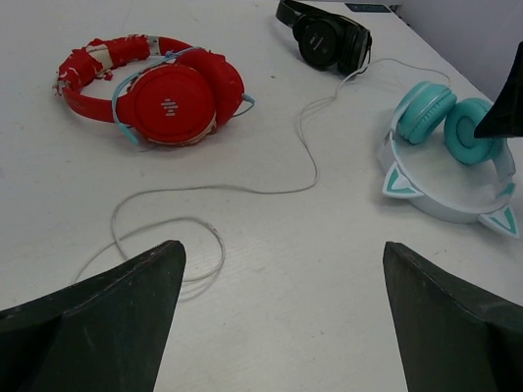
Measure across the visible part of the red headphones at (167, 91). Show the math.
Physical size ≈ 19.3 cm
Endpoints: (67, 58), (233, 113)
Apparent size = sqrt((233 - 67)^2 + (113 - 58)^2) = 175 px
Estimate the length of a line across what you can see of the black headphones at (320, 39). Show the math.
Physical size ≈ 7.9 cm
Endpoints: (312, 65), (329, 13)
Apparent size = sqrt((329 - 312)^2 + (65 - 13)^2) = 55 px
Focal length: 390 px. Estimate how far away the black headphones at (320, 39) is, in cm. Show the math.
Depth = focal length * physical size / apparent size = 390 * 7.9 / 55 = 56.0 cm
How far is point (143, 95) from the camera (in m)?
0.371
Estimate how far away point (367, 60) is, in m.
0.637
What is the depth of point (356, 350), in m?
0.333
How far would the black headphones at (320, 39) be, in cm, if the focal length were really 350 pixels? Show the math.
Depth = focal length * physical size / apparent size = 350 * 7.9 / 55 = 50.3 cm
